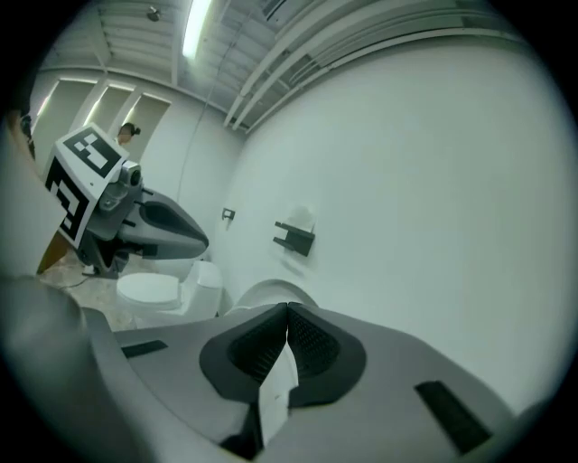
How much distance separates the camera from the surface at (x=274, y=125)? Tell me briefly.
The depth of the surface at (x=274, y=125) is 1.358 m.
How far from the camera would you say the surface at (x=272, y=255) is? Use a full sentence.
The photo places the surface at (x=272, y=255) at a depth of 0.738 m.
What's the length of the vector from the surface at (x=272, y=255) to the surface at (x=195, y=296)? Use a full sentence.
The distance of the surface at (x=272, y=255) from the surface at (x=195, y=296) is about 0.553 m.
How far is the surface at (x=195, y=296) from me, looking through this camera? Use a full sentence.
The camera is separated from the surface at (x=195, y=296) by 0.693 m.
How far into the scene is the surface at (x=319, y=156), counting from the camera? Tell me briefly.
The surface at (x=319, y=156) is at a depth of 0.654 m.
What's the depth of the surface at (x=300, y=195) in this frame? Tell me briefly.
The surface at (x=300, y=195) sits 0.688 m from the camera.
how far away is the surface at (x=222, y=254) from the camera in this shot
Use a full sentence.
The range from the camera to the surface at (x=222, y=254) is 1.414 m.
